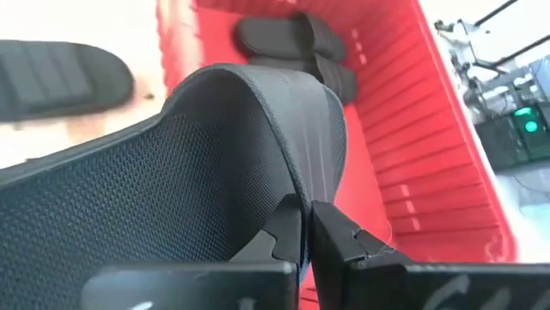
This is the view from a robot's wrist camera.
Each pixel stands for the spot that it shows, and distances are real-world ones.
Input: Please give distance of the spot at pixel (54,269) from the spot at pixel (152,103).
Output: around 36.4 centimeters
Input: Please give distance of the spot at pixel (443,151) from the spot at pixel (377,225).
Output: around 18.0 centimeters
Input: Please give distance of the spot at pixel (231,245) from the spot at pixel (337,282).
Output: around 8.5 centimeters
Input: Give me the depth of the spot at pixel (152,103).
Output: around 42.6 centimeters
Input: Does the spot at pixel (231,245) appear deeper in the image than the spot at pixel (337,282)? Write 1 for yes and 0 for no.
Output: 1
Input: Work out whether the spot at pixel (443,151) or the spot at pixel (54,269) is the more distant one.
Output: the spot at pixel (443,151)
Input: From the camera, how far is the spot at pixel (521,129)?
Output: around 227.9 centimeters
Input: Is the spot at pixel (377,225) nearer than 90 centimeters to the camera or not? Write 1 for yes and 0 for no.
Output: 1
